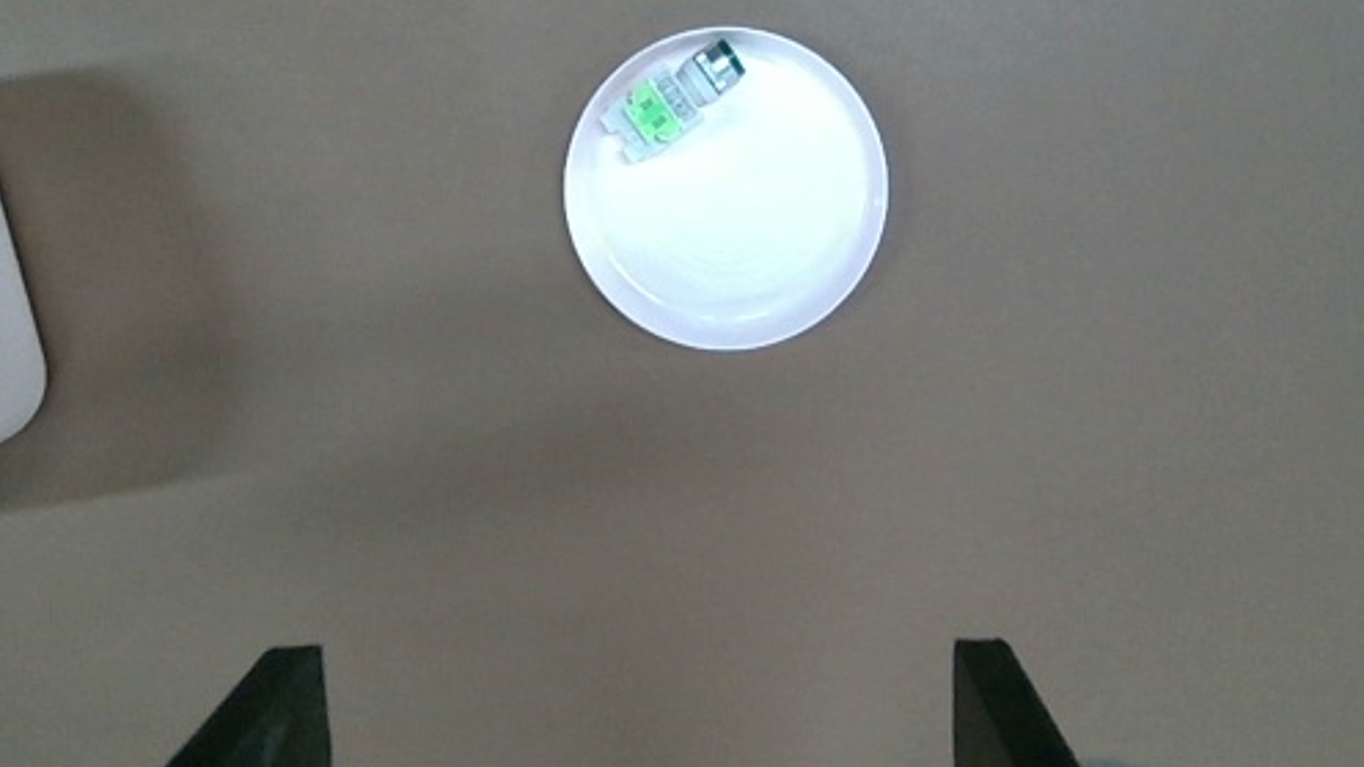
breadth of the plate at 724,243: 18 centimeters
